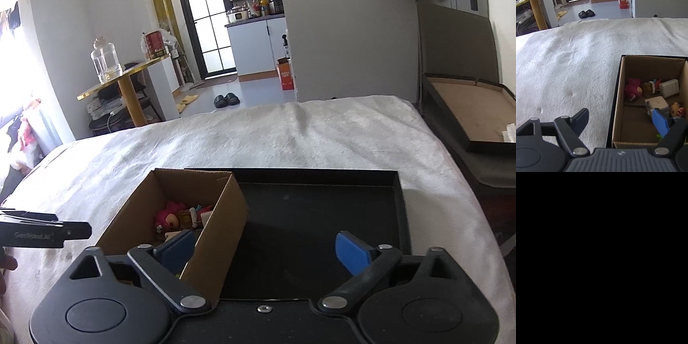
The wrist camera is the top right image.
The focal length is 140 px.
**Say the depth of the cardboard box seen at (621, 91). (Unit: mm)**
Seen from the camera, the cardboard box seen at (621, 91) lies at a depth of 268 mm.

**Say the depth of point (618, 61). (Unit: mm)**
Seen from the camera, point (618, 61) lies at a depth of 459 mm.

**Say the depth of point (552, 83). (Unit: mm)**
Seen from the camera, point (552, 83) lies at a depth of 436 mm.

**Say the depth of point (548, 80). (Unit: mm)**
Seen from the camera, point (548, 80) lies at a depth of 453 mm.

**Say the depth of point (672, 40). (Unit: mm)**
Seen from the camera, point (672, 40) lies at a depth of 510 mm.

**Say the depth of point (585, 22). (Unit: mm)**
Seen from the camera, point (585, 22) lies at a depth of 737 mm.

